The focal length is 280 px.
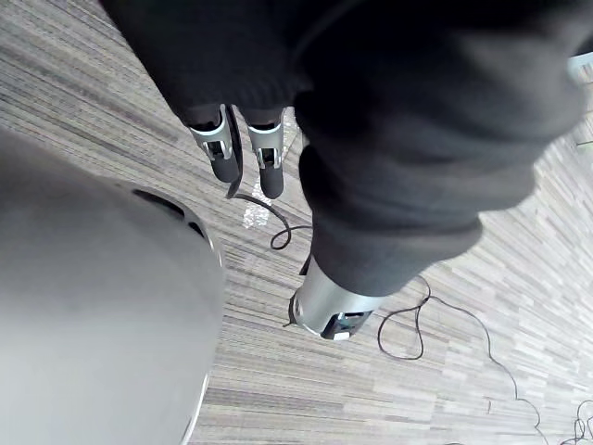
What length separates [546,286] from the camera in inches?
58.46

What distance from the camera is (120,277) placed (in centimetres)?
11.9

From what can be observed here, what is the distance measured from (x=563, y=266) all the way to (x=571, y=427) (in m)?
1.03

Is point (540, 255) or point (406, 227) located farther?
point (540, 255)

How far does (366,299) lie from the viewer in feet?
0.37

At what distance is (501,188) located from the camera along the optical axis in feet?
0.23

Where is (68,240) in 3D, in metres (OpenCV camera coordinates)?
(-0.089, 0.003, 0.108)

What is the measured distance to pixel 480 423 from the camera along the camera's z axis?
118.4 cm

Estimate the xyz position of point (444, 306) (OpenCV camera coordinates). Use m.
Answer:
(0.525, 0.274, 1.057)

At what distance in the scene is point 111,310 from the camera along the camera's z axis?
112 millimetres

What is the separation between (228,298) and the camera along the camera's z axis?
0.67m

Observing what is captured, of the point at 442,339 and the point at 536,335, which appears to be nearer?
the point at 442,339

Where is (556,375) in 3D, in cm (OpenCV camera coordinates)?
(141.0, 79.4, 157.1)

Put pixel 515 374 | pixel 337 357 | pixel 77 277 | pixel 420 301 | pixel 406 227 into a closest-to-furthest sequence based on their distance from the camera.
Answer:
pixel 406 227, pixel 77 277, pixel 337 357, pixel 420 301, pixel 515 374

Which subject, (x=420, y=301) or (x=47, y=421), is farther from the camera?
(x=420, y=301)

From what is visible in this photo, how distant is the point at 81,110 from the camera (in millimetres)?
547

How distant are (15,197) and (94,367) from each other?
0.222 ft

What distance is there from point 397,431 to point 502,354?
0.67m

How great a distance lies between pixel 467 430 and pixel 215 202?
1.31 m

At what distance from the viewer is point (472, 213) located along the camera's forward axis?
78 millimetres

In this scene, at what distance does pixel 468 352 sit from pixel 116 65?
143.8 centimetres

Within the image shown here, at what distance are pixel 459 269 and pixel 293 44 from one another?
1219 millimetres

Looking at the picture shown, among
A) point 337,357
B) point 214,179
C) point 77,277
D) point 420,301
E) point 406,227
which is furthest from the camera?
point 420,301
